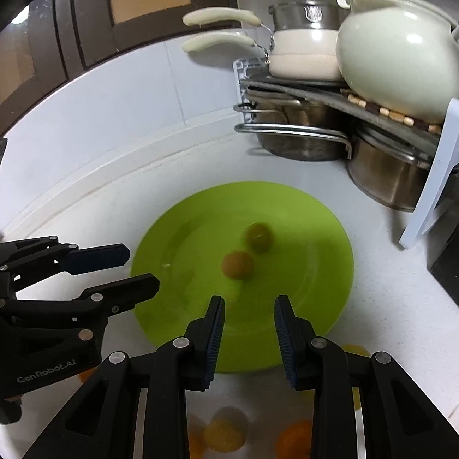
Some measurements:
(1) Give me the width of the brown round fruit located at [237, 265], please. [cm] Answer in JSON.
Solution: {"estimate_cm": 3.0}
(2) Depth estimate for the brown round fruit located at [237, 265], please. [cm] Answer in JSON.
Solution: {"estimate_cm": 19.8}
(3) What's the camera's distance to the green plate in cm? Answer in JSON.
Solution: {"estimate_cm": 19.7}
